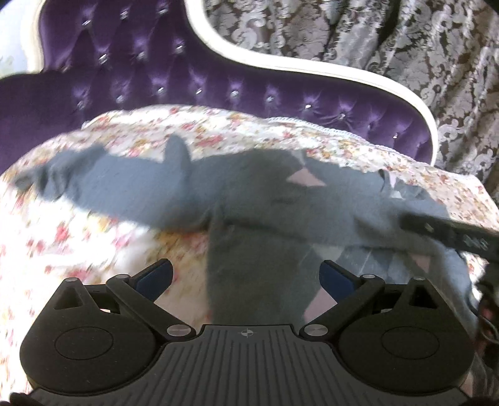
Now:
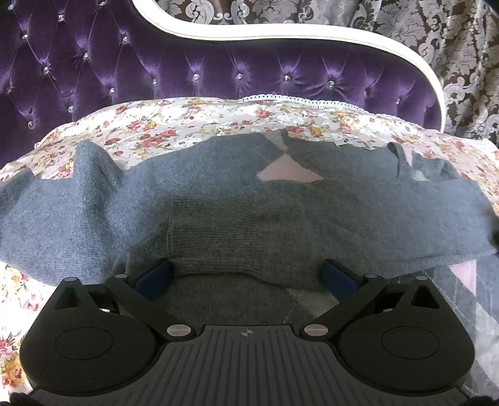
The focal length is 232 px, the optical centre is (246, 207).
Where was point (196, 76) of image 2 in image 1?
[234, 92]
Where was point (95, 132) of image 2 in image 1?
[149, 125]
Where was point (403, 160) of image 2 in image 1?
[387, 183]
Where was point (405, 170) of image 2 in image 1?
[387, 190]
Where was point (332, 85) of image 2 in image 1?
[343, 117]
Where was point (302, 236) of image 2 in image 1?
[314, 216]
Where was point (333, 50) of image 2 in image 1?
[348, 89]
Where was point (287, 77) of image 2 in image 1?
[308, 106]
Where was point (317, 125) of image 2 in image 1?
[327, 149]
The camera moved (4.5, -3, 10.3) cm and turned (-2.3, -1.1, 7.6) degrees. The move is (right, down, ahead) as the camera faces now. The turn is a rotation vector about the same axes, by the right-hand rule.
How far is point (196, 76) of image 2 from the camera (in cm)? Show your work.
Same point in image 1: (234, 92)
Lens distortion: too large to triangulate
Estimated depth ≈ 41.3 cm
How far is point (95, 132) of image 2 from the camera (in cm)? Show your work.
Same point in image 1: (149, 125)
Lens distortion: too large to triangulate
Estimated depth ≈ 31.1 cm
